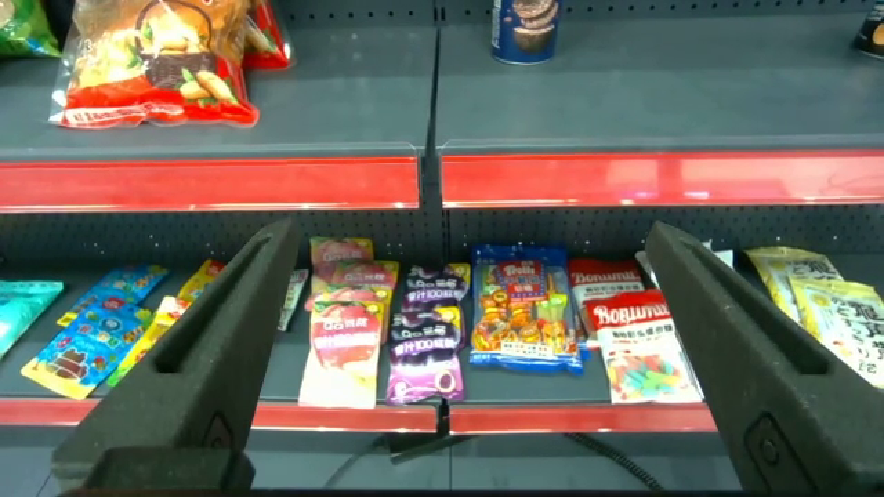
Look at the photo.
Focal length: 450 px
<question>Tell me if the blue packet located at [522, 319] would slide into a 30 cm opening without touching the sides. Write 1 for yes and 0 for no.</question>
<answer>1</answer>
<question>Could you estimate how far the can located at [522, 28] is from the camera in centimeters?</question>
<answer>~43.6 cm</answer>
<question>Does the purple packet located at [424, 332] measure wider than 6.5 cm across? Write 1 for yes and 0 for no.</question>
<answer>1</answer>
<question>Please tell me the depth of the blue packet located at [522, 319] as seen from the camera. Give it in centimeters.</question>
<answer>~68.1 cm</answer>
